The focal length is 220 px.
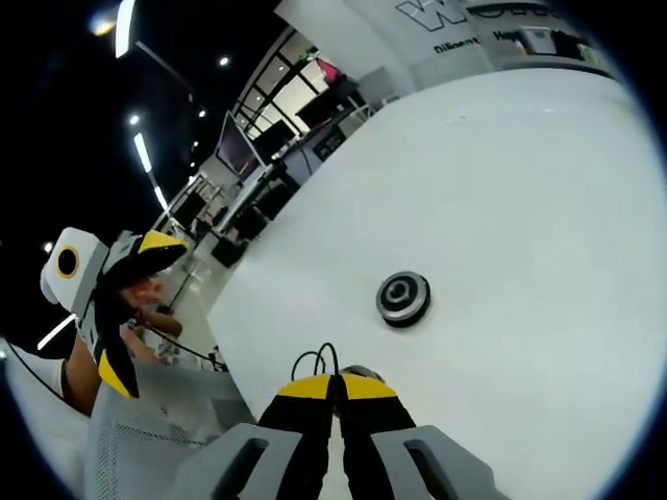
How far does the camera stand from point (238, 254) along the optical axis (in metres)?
3.354

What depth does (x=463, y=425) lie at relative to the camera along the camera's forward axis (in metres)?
0.089

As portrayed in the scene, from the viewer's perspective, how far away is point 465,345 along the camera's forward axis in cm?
12.3

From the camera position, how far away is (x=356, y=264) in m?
0.250

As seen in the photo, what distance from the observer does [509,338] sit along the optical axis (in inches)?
4.10

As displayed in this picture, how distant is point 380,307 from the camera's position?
0.166 m

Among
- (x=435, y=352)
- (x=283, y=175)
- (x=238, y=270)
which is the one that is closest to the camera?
(x=435, y=352)

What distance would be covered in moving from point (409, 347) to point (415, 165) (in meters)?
0.284

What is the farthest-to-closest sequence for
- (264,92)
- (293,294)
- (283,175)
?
(264,92) > (283,175) > (293,294)

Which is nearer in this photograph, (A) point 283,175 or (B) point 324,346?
(B) point 324,346

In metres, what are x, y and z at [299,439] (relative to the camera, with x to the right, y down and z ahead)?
(-0.010, 0.050, 0.048)

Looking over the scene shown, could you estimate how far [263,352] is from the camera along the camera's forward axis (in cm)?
25.4

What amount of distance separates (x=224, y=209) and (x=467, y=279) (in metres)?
0.882

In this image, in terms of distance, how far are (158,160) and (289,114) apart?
2.526 m

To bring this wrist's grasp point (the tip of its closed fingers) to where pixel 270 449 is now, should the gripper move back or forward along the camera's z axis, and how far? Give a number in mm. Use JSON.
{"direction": "back", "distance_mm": 82}

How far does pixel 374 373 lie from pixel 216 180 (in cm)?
534.0

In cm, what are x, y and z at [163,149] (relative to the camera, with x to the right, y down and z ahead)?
(-302.5, -201.9, 256.6)

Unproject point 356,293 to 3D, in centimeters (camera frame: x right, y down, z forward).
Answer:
(2.1, 2.9, 22.1)

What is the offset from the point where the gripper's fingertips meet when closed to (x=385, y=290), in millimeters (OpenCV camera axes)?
(36, -41, 49)

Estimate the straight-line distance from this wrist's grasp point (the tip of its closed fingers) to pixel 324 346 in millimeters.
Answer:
78

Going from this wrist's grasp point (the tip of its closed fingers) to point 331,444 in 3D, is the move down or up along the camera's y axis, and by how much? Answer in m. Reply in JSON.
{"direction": "down", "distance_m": 0.077}

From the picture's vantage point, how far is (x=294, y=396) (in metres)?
0.076

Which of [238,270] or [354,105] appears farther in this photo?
[354,105]

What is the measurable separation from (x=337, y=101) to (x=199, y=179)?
11.970 ft

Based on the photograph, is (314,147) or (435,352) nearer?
(435,352)

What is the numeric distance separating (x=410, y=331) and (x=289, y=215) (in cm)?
45.4

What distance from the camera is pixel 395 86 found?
155.5cm
